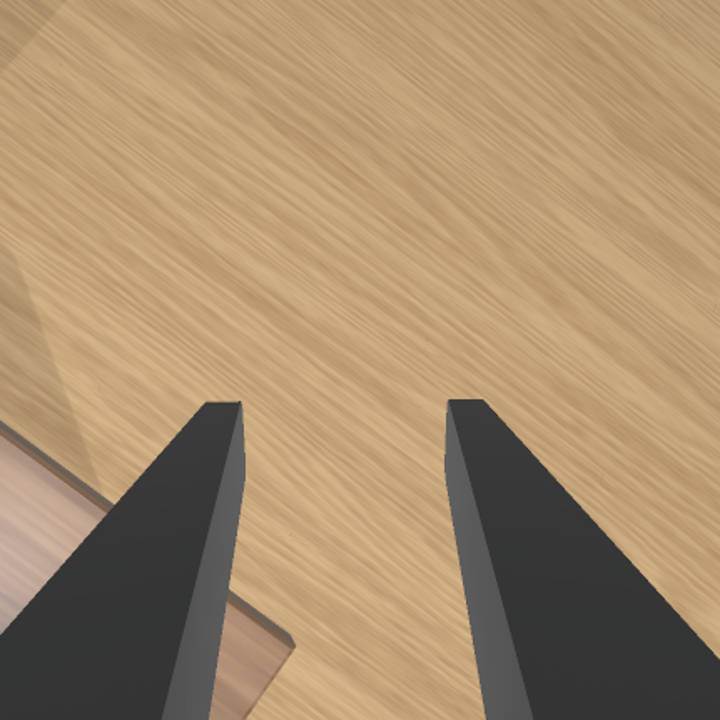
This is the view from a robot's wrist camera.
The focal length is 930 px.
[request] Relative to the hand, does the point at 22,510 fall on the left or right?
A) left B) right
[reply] A)
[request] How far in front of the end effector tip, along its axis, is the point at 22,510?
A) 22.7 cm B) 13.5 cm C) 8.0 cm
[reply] A)
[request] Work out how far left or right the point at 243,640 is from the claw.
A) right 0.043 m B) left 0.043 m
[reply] B)
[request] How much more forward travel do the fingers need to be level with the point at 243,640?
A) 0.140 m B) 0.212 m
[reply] B)
